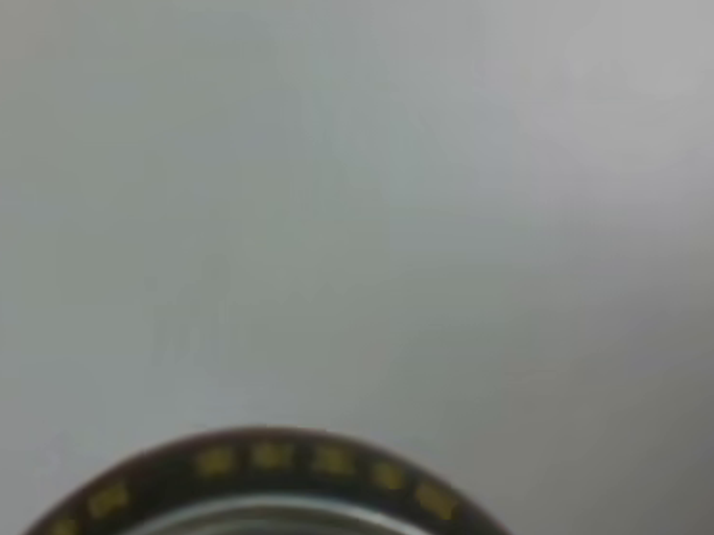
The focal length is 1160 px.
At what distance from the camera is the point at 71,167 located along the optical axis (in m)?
0.194

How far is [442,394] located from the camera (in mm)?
193

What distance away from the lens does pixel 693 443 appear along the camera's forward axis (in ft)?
0.641

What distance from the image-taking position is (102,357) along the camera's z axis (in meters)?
0.190

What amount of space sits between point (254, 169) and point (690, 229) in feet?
0.241

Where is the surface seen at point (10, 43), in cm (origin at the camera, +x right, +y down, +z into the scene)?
(-5.9, -3.9, 19.7)

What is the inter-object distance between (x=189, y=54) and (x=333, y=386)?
62mm

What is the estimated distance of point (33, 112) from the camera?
0.195 metres

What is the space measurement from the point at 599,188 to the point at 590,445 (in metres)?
0.043

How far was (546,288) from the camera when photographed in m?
0.198

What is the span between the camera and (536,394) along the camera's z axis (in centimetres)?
19.5

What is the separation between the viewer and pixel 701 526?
193mm

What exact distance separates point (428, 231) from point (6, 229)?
2.79 inches

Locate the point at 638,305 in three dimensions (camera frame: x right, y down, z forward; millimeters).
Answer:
(46, 6, 198)

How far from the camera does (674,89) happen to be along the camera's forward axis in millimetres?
205

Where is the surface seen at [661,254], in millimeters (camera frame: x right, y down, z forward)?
(50, -2, 200)

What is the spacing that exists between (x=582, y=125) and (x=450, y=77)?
2.4cm

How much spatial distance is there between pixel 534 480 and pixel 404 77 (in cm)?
7.1
